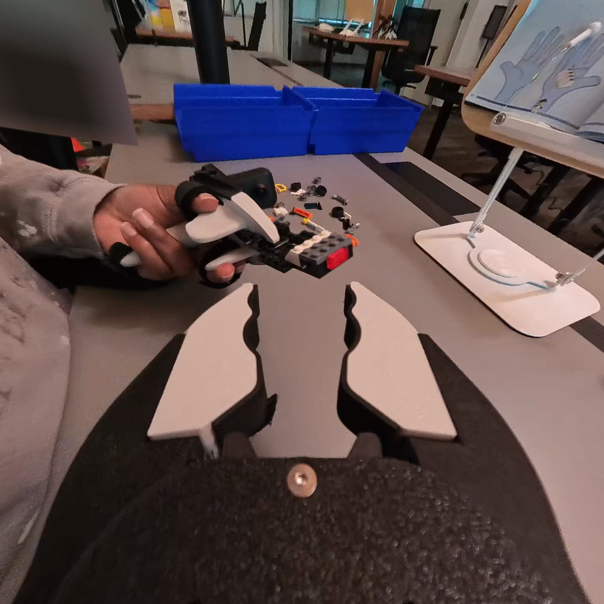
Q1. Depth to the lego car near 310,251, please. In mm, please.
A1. 154 mm

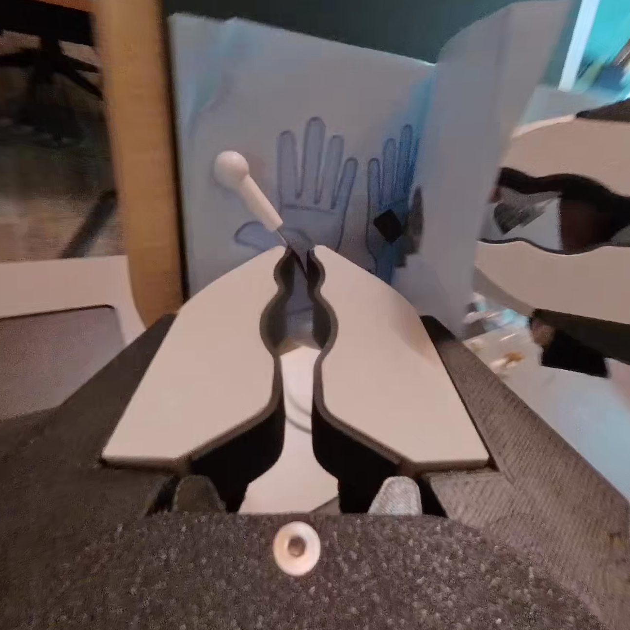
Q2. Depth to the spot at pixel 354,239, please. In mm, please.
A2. 154 mm

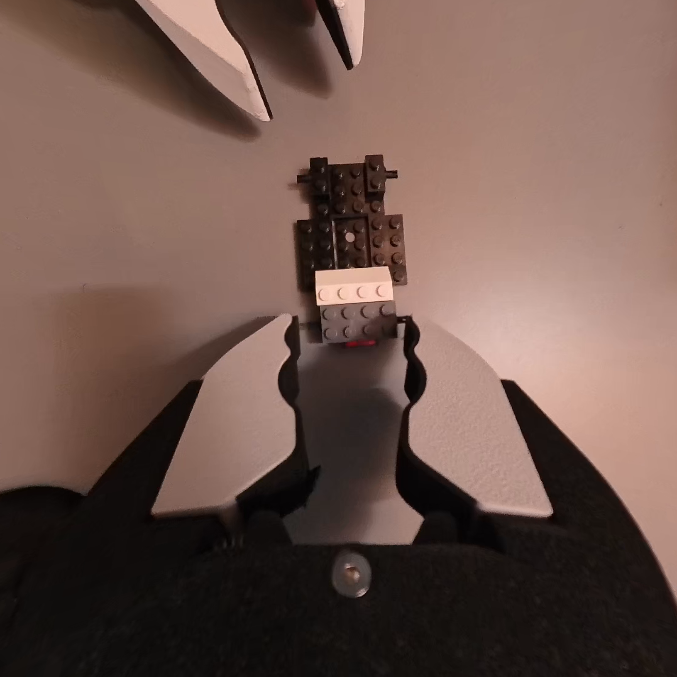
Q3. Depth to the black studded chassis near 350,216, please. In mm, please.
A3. 152 mm

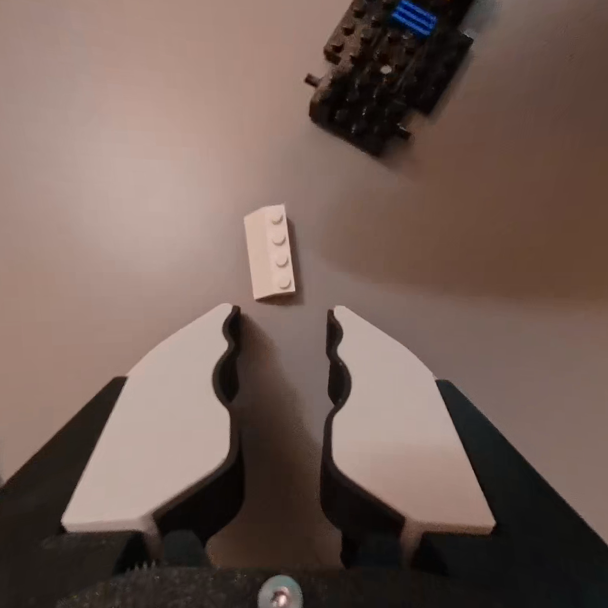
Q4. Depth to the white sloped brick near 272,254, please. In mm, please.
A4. 149 mm

